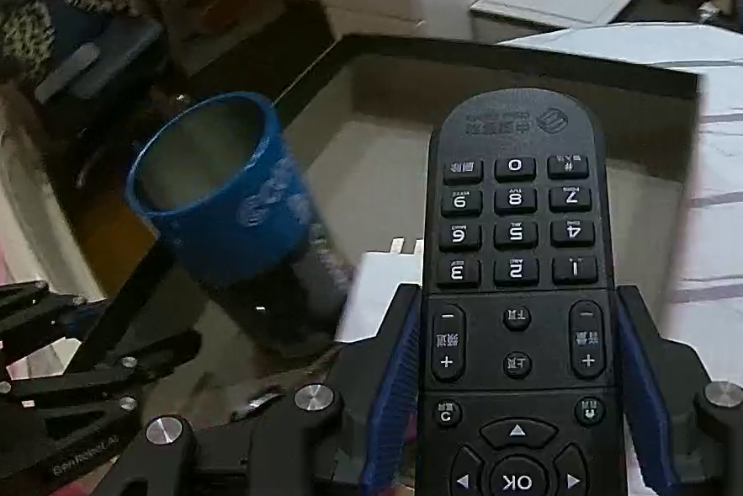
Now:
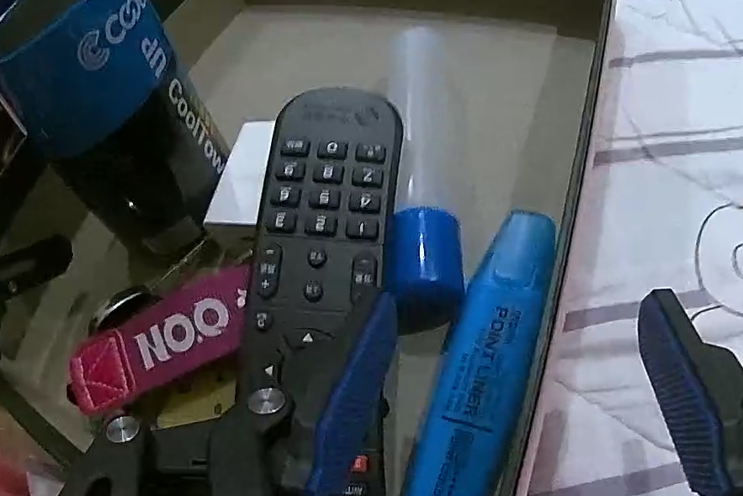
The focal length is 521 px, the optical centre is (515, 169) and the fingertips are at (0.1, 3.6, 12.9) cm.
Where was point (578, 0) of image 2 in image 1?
[661, 138]
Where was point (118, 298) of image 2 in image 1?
[256, 397]
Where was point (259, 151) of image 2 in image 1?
[381, 282]
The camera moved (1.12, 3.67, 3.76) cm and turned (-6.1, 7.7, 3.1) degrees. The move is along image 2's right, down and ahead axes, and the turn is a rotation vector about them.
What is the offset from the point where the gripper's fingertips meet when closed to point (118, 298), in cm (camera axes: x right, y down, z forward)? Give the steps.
In image 1: (256, 397)
Lens distortion: too large to triangulate
Depth ≈ 13.4 cm
Right of the camera ≈ -13.5 cm
Down from the camera ≈ 4.4 cm
Offset = (right, down, depth) − fingertips = (-13.5, 4.4, 13.4) − (0.1, 3.6, 12.9) = (-13.6, 0.8, 0.5) cm
Between the fingers? no
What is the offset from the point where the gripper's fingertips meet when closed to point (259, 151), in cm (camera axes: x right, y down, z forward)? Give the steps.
In image 1: (381, 282)
Lens distortion: too large to triangulate
Depth ≈ 18.0 cm
Right of the camera ≈ -9.7 cm
Down from the camera ≈ -0.7 cm
Offset = (right, down, depth) − fingertips = (-9.7, -0.7, 18.0) − (0.1, 3.6, 12.9) = (-9.8, -4.3, 5.1) cm
Between the fingers? no
